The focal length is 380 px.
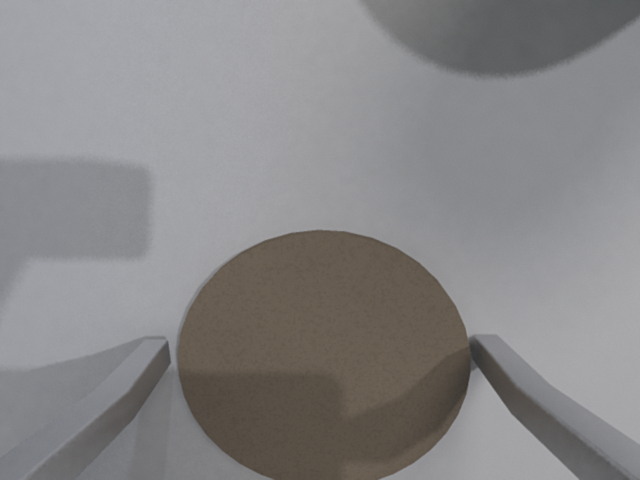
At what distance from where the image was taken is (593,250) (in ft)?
0.384

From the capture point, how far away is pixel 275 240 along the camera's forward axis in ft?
0.376

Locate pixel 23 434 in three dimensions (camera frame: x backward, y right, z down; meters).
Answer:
(-0.143, -0.112, 0.073)

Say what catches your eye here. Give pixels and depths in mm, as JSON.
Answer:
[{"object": "coaster", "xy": [324, 358], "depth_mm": 125}]

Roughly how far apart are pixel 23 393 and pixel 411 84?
16.9 centimetres

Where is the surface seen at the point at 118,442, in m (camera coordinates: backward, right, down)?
(-0.142, -0.076, 0.076)

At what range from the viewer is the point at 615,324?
124 millimetres

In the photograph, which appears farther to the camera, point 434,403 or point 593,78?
point 434,403

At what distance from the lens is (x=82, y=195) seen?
0.117 meters

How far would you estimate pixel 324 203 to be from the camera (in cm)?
11.5

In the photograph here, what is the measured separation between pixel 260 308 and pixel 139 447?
78 millimetres

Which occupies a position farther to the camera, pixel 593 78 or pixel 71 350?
pixel 71 350

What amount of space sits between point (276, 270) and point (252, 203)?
22 mm

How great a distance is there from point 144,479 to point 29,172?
120 millimetres

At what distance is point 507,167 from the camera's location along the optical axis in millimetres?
111

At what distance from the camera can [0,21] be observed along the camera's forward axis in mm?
104

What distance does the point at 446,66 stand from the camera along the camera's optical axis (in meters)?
0.104

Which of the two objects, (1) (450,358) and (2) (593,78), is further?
(1) (450,358)
